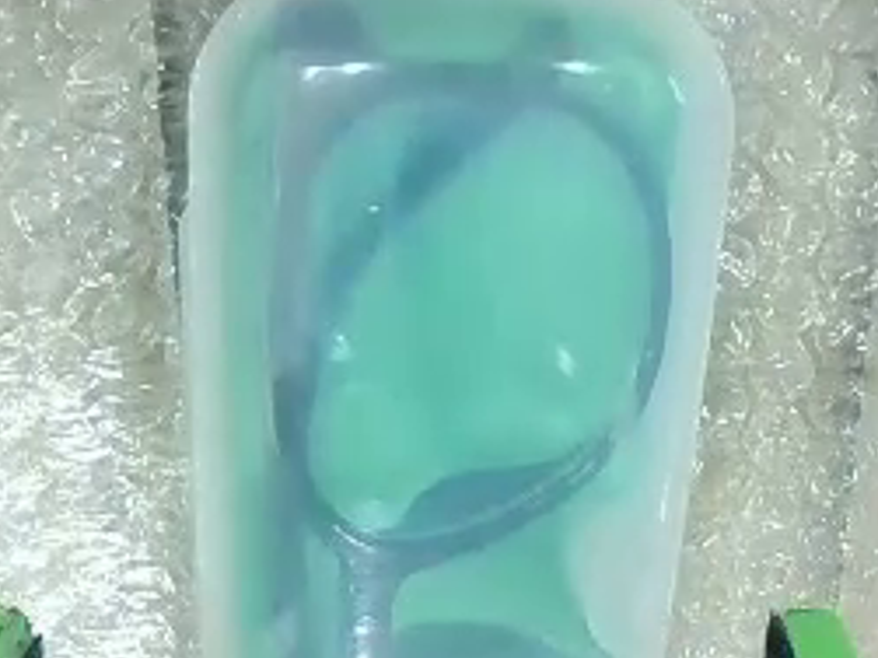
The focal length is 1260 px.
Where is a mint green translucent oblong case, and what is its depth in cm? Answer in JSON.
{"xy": [459, 152], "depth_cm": 14.3}
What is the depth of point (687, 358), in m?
0.169
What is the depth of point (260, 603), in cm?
15.8
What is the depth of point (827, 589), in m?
0.184
